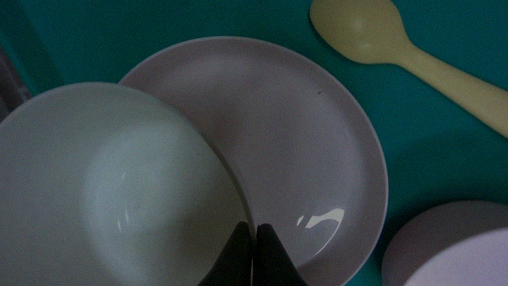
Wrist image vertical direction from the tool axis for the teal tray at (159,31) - up
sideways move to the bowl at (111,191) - 7 cm to the left
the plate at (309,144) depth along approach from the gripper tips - 8 cm
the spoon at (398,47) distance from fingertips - 12 cm
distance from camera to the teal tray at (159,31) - 16 cm
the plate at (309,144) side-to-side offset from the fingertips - 4 cm to the right
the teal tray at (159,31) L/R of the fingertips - left
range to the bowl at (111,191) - 13 cm
